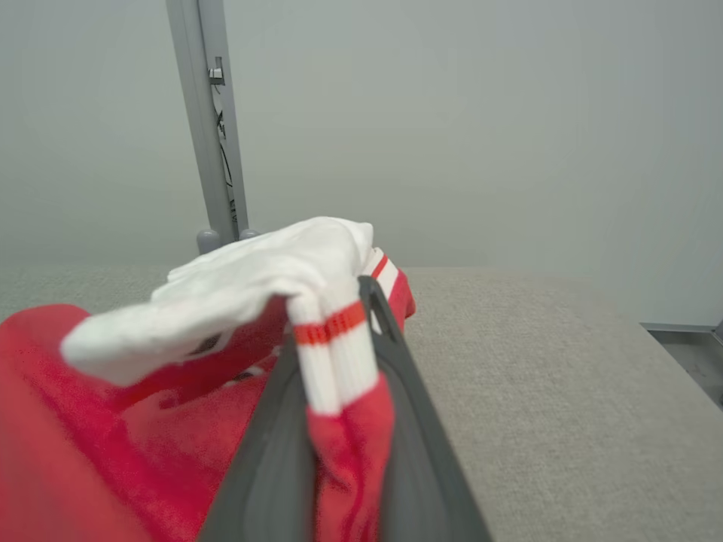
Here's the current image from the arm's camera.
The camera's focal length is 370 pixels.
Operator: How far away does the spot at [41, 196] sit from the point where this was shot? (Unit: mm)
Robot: 540 mm
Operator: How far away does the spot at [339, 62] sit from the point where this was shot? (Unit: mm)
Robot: 466 mm
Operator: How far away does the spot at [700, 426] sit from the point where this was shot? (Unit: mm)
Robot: 238 mm
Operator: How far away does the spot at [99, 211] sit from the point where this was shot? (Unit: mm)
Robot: 561 mm
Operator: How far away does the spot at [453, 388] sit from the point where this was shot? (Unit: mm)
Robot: 241 mm
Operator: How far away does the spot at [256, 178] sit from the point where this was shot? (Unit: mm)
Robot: 551 mm
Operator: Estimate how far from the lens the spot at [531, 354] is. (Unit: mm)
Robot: 274 mm
